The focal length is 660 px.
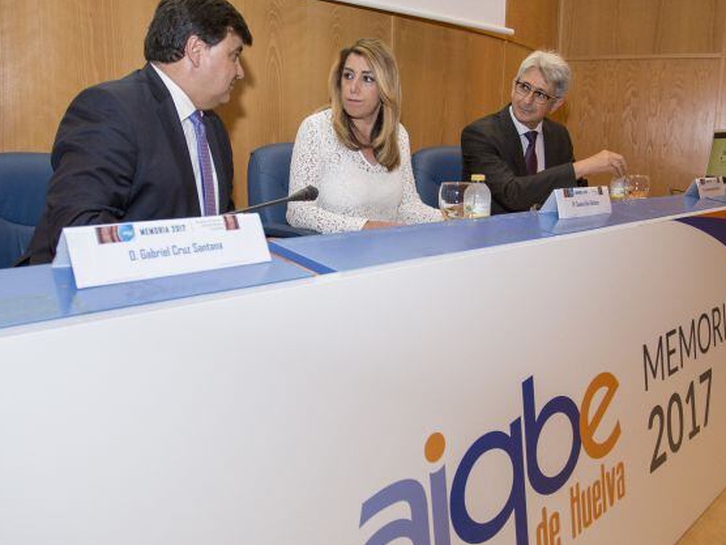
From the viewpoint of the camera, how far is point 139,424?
2.09ft

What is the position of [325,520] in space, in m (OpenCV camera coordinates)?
(-0.04, 0.30, 0.79)

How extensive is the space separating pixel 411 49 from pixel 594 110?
218 centimetres

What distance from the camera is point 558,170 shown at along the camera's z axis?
2296 mm

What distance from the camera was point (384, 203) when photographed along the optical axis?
2.37 meters

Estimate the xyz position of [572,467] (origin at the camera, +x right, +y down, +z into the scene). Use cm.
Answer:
(39, 36, 121)

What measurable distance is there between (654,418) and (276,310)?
1082 mm

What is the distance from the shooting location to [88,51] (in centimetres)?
240

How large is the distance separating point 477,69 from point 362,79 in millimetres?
2018

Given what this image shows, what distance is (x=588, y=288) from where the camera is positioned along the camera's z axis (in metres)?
1.26

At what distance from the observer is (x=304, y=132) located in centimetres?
225

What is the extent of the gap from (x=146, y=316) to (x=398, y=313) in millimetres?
351

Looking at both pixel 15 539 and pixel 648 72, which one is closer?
pixel 15 539

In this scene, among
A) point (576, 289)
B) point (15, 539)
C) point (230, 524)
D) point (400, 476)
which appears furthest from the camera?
point (576, 289)

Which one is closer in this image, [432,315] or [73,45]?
[432,315]

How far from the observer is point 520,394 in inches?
42.9

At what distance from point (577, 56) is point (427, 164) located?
9.79ft

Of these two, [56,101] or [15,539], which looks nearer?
[15,539]

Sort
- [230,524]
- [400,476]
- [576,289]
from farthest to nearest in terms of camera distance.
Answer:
[576,289], [400,476], [230,524]

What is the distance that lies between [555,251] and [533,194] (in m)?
1.25

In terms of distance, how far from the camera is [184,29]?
61.9 inches

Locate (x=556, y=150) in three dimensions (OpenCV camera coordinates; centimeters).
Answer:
(86, -53, 289)

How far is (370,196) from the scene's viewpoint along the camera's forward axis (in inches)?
91.3
